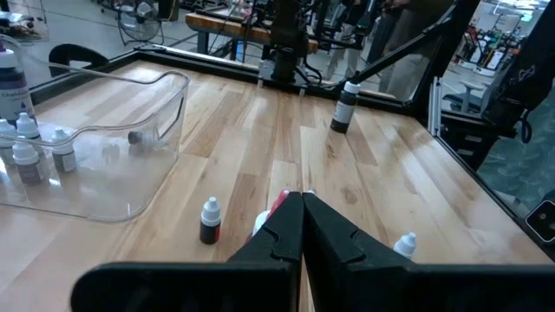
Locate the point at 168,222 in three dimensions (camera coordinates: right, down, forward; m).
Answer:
(-0.111, 0.063, 0.280)

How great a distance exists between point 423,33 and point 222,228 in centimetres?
65.7

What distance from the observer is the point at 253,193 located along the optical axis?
13.62 inches

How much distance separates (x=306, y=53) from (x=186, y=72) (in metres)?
0.300

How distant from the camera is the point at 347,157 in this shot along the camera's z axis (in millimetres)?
476

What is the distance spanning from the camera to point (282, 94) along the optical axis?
686mm

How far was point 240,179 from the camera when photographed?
0.365 meters

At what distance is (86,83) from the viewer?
517mm

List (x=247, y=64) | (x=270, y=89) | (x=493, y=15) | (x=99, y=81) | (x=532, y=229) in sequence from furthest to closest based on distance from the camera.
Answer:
(x=493, y=15), (x=247, y=64), (x=270, y=89), (x=99, y=81), (x=532, y=229)

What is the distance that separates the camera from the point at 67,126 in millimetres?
388

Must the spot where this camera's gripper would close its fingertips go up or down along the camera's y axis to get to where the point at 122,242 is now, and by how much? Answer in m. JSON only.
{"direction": "down", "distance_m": 0.056}

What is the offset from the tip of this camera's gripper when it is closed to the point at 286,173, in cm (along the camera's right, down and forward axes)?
(-0.1, 0.2, 28.8)

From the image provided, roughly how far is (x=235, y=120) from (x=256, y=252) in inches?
18.27

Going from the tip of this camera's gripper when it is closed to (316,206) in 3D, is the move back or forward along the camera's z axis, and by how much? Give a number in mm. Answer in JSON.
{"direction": "back", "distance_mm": 21}

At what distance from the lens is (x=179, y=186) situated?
329 millimetres

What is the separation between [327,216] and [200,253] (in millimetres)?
208

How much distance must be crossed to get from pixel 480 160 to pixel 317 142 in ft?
1.939

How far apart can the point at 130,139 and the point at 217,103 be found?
330 millimetres

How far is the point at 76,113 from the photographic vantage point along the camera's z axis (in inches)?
16.55

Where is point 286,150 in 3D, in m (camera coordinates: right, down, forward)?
(0.011, -0.014, 0.455)

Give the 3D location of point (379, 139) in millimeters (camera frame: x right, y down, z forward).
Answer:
(201, -38, 566)

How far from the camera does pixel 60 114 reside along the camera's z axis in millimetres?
408

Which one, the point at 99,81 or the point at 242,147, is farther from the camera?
the point at 99,81

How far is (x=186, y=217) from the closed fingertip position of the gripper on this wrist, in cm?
21.5

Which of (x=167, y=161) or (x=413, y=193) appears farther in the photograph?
(x=413, y=193)

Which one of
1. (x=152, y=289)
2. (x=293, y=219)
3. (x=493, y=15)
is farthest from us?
(x=493, y=15)

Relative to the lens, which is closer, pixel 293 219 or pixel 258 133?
pixel 293 219
